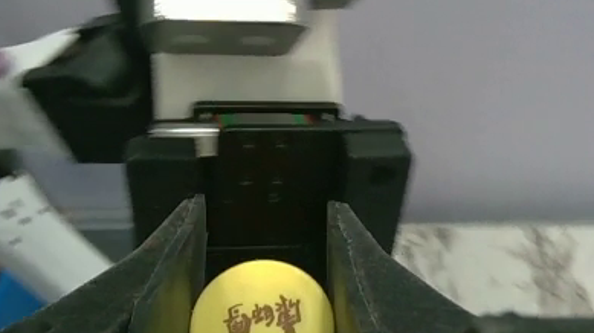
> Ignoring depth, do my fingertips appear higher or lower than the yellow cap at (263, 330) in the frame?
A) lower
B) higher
B
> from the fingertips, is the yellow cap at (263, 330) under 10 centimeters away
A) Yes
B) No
A
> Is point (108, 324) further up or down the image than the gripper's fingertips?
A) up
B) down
B
